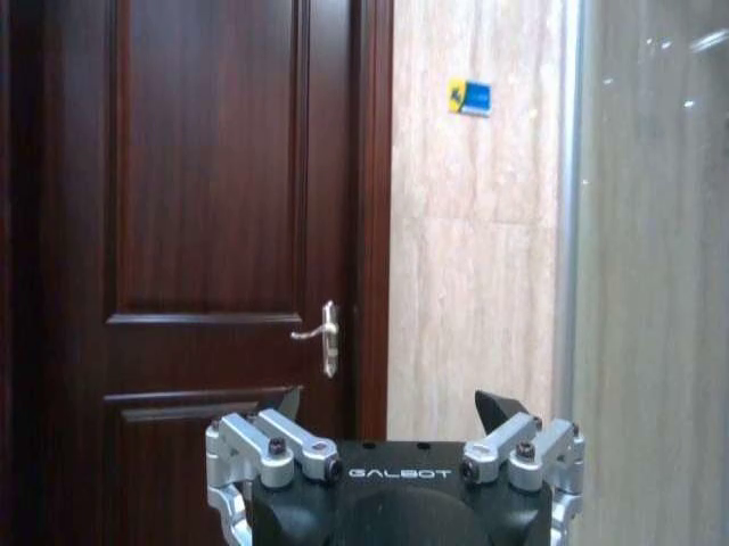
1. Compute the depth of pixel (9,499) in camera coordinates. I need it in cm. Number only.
70.9
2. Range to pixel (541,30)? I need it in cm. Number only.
102.5
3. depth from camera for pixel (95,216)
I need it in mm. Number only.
818
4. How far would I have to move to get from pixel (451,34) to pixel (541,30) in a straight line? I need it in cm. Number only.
28.1
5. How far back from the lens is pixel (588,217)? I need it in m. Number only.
1.029
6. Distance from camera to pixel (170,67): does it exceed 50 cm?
yes
